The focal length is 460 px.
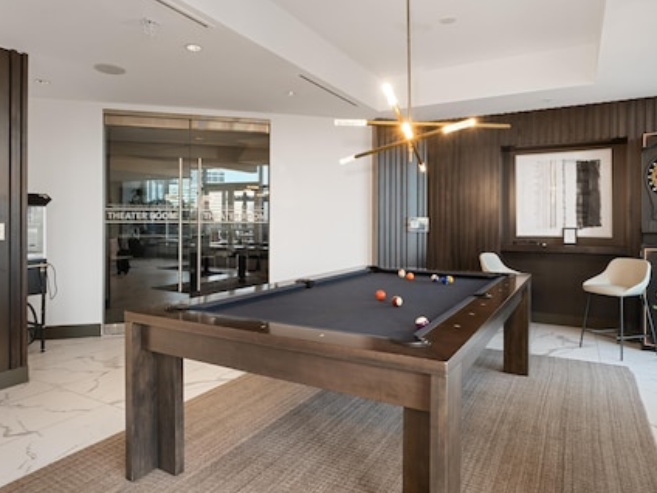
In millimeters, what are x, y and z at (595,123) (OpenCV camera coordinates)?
(2976, -1380, 5068)

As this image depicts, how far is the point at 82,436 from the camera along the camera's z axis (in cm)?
270

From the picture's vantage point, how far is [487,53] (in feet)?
15.1

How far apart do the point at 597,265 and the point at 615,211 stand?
0.65 metres

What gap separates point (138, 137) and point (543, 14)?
433 cm

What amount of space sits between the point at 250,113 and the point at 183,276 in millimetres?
2142

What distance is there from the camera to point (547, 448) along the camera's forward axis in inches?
101

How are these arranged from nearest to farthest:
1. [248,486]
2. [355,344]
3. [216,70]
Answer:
1. [355,344]
2. [248,486]
3. [216,70]

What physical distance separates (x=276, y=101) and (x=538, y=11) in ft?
8.79

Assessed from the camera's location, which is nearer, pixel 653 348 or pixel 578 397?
pixel 578 397

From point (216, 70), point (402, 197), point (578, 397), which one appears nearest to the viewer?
point (578, 397)

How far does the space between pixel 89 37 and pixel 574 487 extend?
4074 mm

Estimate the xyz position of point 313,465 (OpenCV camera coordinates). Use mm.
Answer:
(-77, 1126, 2406)

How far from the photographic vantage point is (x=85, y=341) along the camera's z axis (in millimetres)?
4885

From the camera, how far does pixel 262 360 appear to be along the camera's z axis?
6.08ft

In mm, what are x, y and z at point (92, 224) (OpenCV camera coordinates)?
(-2632, -257, 5065)

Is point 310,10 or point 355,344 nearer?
point 355,344

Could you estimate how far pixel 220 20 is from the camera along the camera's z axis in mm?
2999

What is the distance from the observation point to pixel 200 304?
92.5 inches

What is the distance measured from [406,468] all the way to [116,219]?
15.2ft

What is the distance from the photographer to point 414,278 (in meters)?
3.81

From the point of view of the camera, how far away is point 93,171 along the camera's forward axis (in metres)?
5.02

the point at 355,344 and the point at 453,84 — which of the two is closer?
the point at 355,344
